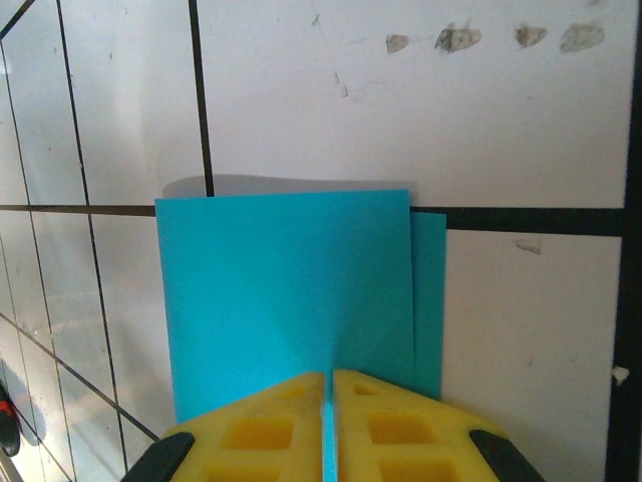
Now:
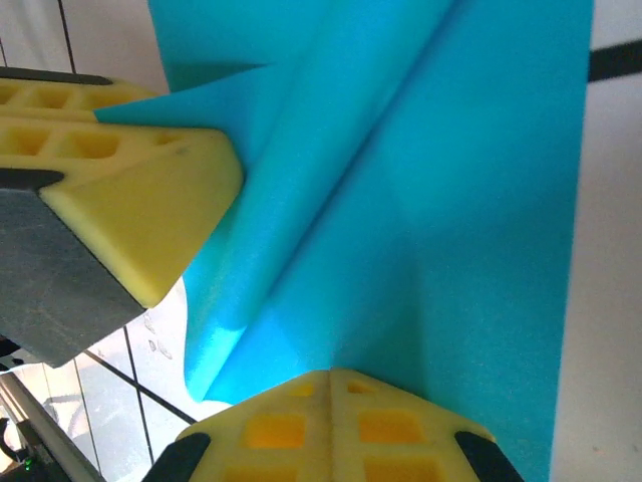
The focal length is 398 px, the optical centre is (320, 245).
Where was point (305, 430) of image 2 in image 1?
on the gripper
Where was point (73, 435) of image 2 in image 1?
out of view
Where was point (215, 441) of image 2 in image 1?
on the gripper
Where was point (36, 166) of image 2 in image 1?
out of view
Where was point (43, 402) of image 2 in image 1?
out of view
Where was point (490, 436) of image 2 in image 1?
on the gripper
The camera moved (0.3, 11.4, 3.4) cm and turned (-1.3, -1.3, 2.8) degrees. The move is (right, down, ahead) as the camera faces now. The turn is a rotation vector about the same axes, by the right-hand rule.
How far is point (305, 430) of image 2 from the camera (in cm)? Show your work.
Match in image 1: it moves with the camera, so can't triangulate
Depth by eye ≈ 6.6 cm
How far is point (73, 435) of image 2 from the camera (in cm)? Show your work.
Match in image 1: out of view, so can't triangulate
Depth by eye ≈ 30.6 cm
